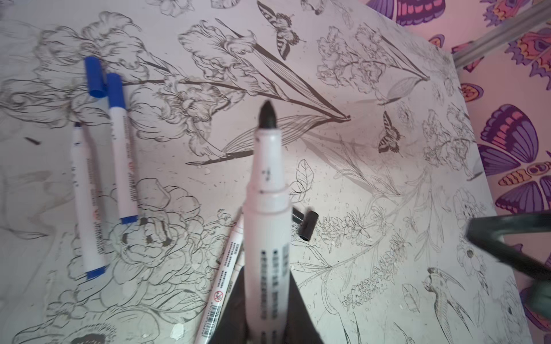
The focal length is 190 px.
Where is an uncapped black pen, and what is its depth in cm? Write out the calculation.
Pixel: (267, 185)
Opposite edges: (244, 222), (290, 222)
Size in the image = 290 - 244 = 46 px
Actual size: about 1.4 cm
Distance from the camera = focal length * actual size / size in the image = 190 * 1.4 / 46 = 5.8 cm
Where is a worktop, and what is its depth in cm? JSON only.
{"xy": [372, 148], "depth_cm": 34.1}
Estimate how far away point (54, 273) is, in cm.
15.4
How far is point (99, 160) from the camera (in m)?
0.181
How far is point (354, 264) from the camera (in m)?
0.272
